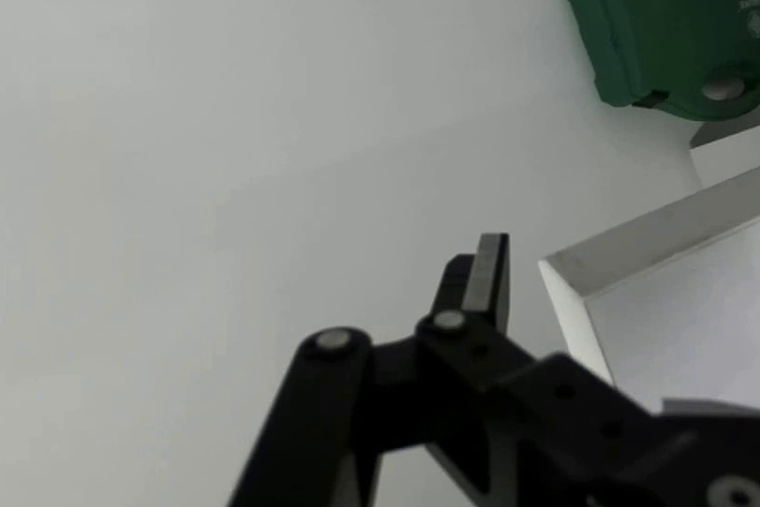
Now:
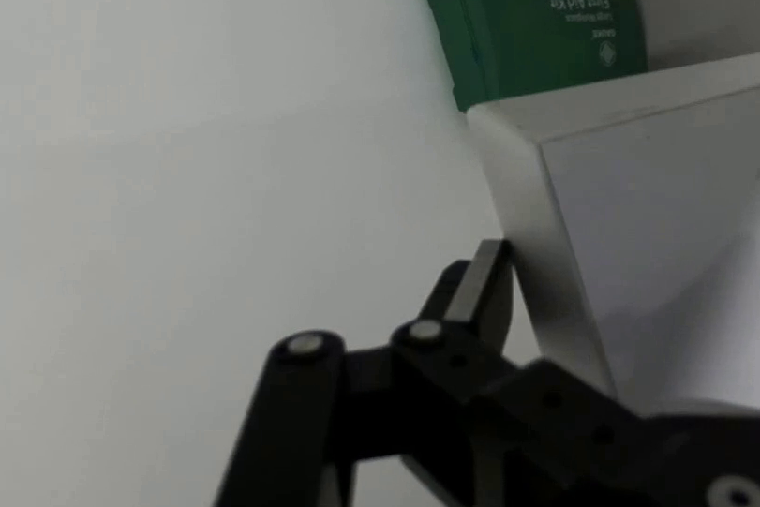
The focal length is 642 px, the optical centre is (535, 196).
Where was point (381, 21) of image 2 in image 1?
[521, 19]
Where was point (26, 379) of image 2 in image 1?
[247, 374]
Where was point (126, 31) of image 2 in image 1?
[299, 62]
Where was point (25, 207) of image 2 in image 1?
[234, 228]
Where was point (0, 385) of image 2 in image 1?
[228, 380]
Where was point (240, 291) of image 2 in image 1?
[410, 292]
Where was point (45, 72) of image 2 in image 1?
[239, 108]
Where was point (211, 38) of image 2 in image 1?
[369, 59]
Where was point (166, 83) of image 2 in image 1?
[335, 106]
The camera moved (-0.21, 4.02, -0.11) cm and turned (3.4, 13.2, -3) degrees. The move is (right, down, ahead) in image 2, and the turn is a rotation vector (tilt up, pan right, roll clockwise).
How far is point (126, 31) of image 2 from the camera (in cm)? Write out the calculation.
Same point in image 1: (299, 62)
Lens distortion: small
Corrected for the turn = (299, 62) rotated by (-3.4, -13.2, 3) degrees = (124, 70)
Disparity in y = 70 - 31 = 39 px
Pixels from centre = 70 - 196 = -126 px
Depth = (focal length × move down - pixels from centre × move ahead) / disparity = (642 × 4.02 - (-126) × (-0.11)) / 39 = (2580.84 - 13.86) / 39 = 2566.98 / 39 = 65.8 cm
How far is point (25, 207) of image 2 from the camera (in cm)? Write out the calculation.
Same point in image 1: (234, 228)
Lens distortion: small
Corrected for the turn = (234, 228) rotated by (-3.4, -13.2, 3) degrees = (23, 252)
Disparity in y = 252 - 207 = 45 px
Pixels from centre = 252 - 196 = 56 px
Depth = (focal length × move down - pixels from centre × move ahead) / disparity = (642 × 4.02 - 56 × (-0.11)) / 45 = (2580.84 - (-6.16)) / 45 = 2587 / 45 = 57.5 cm
